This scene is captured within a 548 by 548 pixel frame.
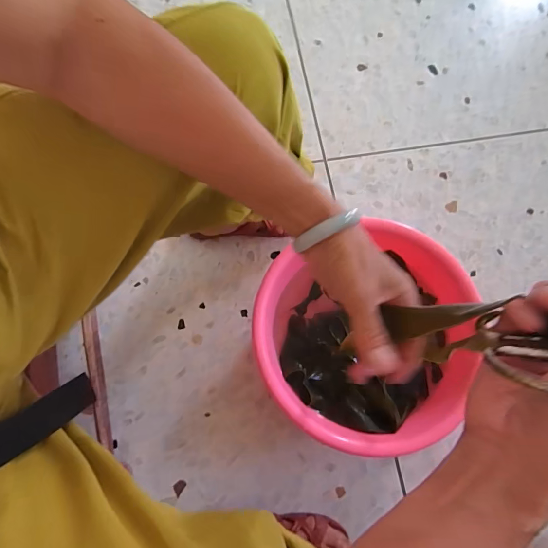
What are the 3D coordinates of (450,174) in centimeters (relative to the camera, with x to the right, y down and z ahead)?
(38.2, -21.5, 79.5)

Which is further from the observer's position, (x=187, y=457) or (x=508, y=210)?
(x=508, y=210)

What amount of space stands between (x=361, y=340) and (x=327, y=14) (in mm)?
929

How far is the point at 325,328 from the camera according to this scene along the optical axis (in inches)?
25.15

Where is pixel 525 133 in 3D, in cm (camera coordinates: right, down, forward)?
(56.8, -31.8, 82.9)

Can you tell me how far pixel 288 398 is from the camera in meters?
0.56

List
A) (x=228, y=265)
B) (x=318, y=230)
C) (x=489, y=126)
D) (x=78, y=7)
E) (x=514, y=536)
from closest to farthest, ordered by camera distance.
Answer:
(x=514, y=536), (x=78, y=7), (x=318, y=230), (x=228, y=265), (x=489, y=126)

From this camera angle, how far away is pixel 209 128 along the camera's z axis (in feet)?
0.81

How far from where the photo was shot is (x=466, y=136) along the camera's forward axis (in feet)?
2.70

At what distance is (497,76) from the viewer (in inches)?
34.37

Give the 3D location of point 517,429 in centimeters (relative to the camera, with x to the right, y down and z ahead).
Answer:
(12.6, 8.1, 18.9)

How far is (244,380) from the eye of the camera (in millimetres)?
670

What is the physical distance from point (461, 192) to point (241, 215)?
1.906 feet

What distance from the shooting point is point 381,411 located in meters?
0.60

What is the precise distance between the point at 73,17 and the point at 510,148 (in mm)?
898

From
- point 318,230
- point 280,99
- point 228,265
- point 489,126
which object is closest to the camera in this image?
point 318,230

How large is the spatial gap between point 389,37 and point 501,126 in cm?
34.2

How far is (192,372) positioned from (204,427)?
0.322ft

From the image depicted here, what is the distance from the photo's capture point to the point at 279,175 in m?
0.26

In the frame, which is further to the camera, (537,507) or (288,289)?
(288,289)

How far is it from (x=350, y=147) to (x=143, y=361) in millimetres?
615

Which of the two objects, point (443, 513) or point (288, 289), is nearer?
point (443, 513)

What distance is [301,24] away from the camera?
34.88 inches
